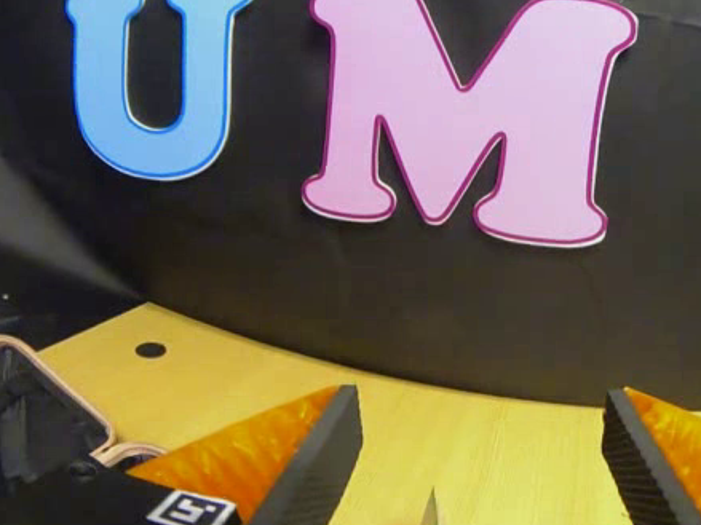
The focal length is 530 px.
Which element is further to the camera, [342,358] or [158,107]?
[342,358]

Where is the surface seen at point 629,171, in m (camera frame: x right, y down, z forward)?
(0.297, -0.104, 0.478)

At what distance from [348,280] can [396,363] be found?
0.18 meters

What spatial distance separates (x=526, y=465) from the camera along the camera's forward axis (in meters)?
0.59

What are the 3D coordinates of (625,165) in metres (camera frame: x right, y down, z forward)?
(0.291, -0.112, 0.476)

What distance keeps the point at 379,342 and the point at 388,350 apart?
0.069 feet

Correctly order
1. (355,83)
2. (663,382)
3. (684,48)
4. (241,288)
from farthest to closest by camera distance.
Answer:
(241,288) → (663,382) → (355,83) → (684,48)

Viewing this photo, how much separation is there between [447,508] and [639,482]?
20.12 inches

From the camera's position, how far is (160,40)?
590mm

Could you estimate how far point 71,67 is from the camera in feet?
2.15

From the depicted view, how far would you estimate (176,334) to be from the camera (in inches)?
35.22

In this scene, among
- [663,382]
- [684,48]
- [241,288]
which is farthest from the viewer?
[241,288]

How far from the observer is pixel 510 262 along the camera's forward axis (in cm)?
58.0

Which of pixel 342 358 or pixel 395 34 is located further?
pixel 342 358

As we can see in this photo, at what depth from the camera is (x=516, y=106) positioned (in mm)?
485

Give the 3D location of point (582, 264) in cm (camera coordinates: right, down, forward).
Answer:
(26.5, 0.9, 54.9)

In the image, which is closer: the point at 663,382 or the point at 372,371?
the point at 663,382

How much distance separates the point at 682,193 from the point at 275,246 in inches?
20.31

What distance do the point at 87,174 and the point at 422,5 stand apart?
60.2cm

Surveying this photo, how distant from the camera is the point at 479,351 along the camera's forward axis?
0.68 m

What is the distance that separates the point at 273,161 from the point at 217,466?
1.804ft

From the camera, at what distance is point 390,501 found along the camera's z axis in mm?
546

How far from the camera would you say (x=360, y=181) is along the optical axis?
0.59 metres
